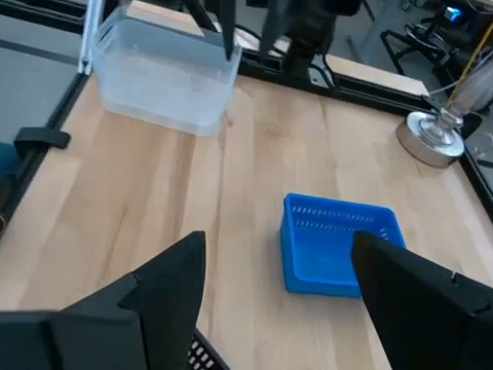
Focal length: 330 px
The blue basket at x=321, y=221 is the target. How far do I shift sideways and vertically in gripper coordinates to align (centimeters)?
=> right by 8.7 / down by 13.9
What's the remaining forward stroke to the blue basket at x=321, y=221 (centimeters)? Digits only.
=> 29.5
